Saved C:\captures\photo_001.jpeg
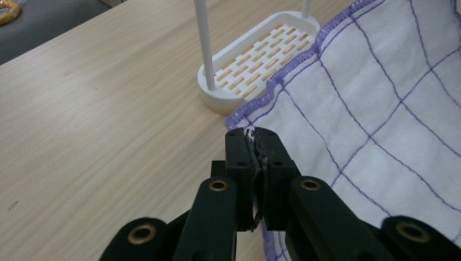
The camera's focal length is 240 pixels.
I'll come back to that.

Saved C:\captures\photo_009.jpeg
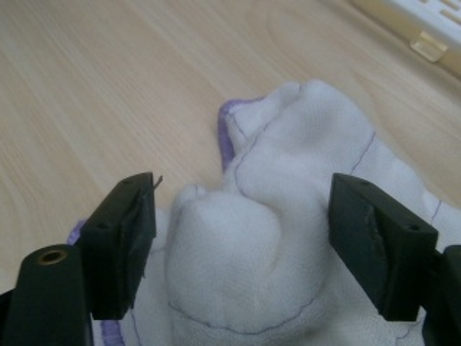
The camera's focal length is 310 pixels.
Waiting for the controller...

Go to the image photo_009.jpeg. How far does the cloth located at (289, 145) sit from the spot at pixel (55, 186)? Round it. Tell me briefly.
Just about 4in.
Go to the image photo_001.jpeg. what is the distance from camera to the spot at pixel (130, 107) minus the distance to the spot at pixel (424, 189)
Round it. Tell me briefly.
The spot at pixel (130, 107) is 3in farther back.
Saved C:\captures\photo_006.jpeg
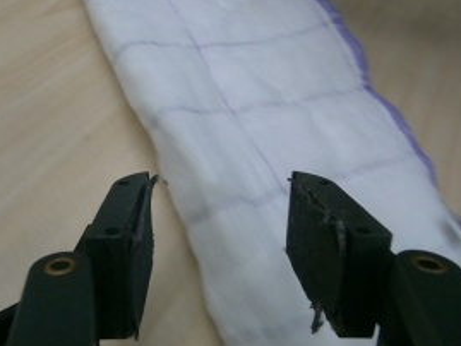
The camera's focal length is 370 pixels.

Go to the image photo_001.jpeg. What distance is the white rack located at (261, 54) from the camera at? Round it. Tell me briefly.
11in.
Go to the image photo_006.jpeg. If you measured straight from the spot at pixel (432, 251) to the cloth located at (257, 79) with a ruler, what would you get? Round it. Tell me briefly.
It's about 5in.
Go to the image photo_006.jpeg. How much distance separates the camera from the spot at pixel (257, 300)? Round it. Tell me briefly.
It's 5in away.
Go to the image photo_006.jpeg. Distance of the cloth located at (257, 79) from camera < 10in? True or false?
True.
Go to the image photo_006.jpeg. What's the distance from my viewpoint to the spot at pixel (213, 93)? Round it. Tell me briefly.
The camera is 7in from the spot at pixel (213, 93).
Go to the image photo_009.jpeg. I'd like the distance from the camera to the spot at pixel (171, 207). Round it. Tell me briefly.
Close to 5in.
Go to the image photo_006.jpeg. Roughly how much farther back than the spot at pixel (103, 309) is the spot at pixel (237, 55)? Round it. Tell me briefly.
My estimate is 5in.
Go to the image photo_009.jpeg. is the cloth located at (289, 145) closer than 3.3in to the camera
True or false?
False.
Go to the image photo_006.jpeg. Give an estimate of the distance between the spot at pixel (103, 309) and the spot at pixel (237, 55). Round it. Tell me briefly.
~6in
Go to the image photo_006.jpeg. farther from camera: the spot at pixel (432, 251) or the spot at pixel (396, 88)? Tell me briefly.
It's the spot at pixel (396, 88).
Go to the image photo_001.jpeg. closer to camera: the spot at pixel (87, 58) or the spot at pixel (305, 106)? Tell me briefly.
It's the spot at pixel (305, 106).
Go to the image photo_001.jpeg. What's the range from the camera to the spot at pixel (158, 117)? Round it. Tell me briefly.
Approximately 9in.
